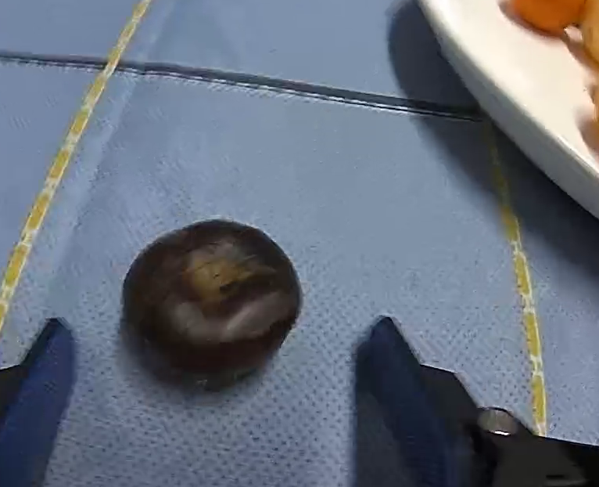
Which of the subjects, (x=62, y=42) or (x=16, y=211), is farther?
(x=62, y=42)

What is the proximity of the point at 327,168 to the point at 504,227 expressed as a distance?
67mm

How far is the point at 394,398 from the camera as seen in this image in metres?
0.104

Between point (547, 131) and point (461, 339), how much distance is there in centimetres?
6.8

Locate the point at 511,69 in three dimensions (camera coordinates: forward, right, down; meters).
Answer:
(0.202, 0.103, -0.078)

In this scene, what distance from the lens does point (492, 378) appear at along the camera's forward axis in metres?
0.128

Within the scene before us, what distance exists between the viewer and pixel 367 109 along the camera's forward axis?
0.599ft

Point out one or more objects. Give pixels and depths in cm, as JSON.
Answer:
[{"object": "dark purple fruit", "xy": [212, 299], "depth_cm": 10.4}, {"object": "plate", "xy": [478, 18], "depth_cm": 22.1}]

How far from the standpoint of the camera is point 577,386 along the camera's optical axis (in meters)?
0.129

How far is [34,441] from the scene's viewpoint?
0.254 ft

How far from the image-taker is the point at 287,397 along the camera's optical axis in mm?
119

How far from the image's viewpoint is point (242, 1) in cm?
22.0

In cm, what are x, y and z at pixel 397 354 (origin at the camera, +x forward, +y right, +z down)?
(10.5, 2.2, 2.5)

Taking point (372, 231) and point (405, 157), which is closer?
point (372, 231)

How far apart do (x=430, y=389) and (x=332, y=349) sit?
0.133 feet

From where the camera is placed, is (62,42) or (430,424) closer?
(430,424)

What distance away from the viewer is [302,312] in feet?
0.436

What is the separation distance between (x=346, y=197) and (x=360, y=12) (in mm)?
124
